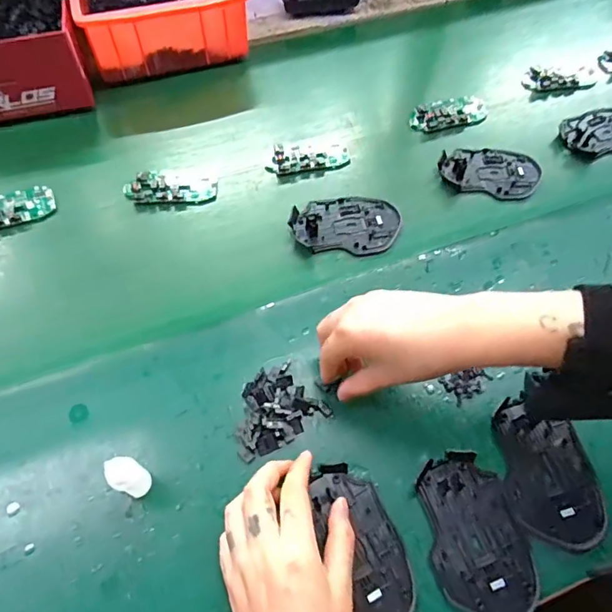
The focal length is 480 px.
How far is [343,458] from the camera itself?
395mm

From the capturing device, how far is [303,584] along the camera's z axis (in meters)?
0.301

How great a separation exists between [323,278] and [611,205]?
33.4 centimetres

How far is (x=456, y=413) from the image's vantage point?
0.414 metres

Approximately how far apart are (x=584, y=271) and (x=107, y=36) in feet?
1.937

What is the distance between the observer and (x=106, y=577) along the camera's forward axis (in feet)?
1.138

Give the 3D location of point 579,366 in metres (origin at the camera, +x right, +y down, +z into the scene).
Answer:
(0.173, 0.038, 0.307)

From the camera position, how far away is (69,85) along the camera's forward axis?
56.1cm

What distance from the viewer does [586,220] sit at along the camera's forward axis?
526mm

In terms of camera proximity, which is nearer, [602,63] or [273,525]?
[273,525]

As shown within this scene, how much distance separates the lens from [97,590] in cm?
34.3

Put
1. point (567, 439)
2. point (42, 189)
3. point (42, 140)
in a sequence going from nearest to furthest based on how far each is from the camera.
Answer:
point (567, 439), point (42, 189), point (42, 140)

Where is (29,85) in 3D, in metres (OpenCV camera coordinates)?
(-0.316, -0.252, 0.553)

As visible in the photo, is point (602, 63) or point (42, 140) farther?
point (602, 63)

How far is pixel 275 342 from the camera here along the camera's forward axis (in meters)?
0.438

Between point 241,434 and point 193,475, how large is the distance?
0.049 metres

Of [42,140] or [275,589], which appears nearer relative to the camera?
[275,589]

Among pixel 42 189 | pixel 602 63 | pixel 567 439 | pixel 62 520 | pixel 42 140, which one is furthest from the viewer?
pixel 602 63

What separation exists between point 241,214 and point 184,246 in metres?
0.069

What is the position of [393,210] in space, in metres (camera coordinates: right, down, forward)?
(0.094, -0.103, 0.523)

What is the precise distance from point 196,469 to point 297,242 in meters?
0.239

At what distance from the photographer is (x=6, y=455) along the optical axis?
1.255 ft

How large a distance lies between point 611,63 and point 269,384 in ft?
2.106
